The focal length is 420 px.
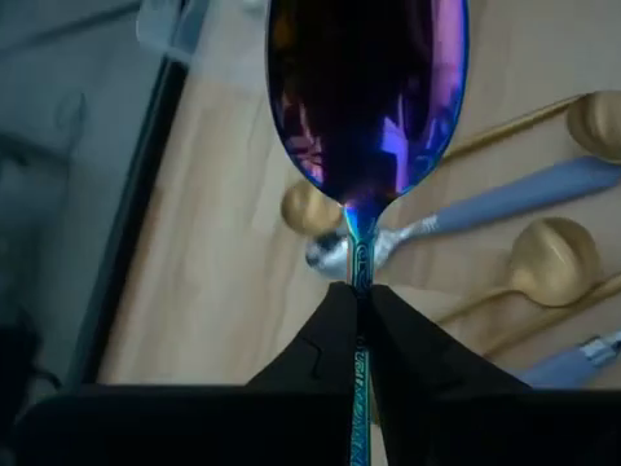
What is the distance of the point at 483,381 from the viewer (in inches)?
2.33

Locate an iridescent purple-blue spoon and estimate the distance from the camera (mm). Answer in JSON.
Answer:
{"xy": [365, 91], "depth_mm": 92}

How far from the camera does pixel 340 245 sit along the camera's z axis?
0.794 ft

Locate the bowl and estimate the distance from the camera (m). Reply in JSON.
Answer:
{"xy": [176, 26], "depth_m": 0.335}

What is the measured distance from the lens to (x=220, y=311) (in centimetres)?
30.7

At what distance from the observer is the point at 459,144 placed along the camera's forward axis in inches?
9.21

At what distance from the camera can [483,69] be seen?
238 millimetres

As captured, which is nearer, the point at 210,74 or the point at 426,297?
the point at 426,297

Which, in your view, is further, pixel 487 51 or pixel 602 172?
pixel 487 51

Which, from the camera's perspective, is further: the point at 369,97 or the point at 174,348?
the point at 174,348

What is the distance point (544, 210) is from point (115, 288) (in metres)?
0.34

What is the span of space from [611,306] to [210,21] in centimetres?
40.2

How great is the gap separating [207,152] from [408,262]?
0.21 m

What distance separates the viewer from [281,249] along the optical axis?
0.29 metres

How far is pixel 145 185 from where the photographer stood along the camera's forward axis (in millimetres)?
385

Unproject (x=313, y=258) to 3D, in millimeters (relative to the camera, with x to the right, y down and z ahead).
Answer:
(2, 15, 248)

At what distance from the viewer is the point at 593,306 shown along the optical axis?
18.0 centimetres

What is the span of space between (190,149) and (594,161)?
30.4cm

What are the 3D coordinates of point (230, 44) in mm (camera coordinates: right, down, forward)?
(-71, -169, 379)
